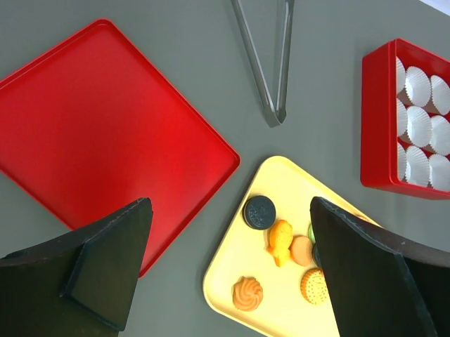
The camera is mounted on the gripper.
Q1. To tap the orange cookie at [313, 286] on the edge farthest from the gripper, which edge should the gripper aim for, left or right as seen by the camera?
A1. right

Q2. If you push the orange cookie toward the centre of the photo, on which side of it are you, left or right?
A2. right

